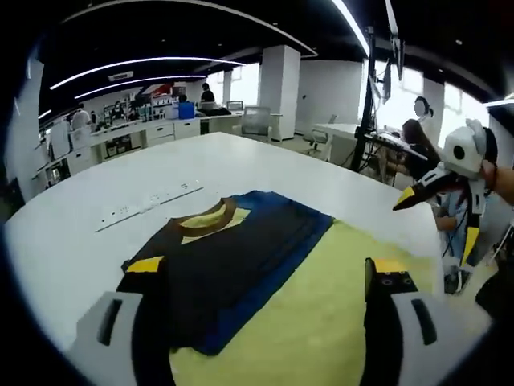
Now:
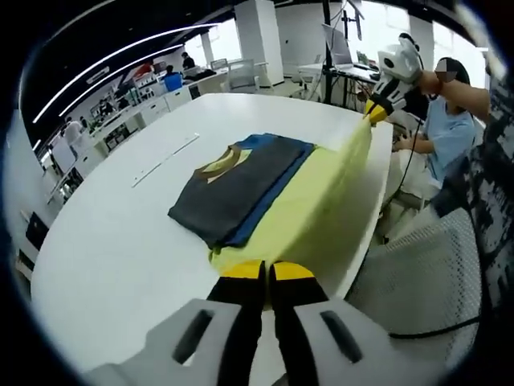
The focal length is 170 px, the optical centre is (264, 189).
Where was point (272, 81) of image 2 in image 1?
[282, 135]
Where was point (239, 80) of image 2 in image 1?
[252, 126]
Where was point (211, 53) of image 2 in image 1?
[229, 93]
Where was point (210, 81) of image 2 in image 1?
[222, 120]
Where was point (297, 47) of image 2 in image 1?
[313, 104]
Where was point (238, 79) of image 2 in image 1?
[251, 125]
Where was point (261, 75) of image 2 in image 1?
[273, 127]
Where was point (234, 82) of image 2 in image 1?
[247, 127]
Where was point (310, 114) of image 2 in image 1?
[351, 187]
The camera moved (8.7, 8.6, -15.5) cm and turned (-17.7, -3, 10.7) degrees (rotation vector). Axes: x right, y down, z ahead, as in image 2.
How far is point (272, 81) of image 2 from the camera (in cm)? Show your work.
In image 1: (282, 135)
Lens distortion: too large to triangulate
Estimated depth ≈ 389.7 cm
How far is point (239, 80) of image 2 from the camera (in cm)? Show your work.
In image 1: (252, 126)
Lens distortion: too large to triangulate
Estimated depth ≈ 244.2 cm
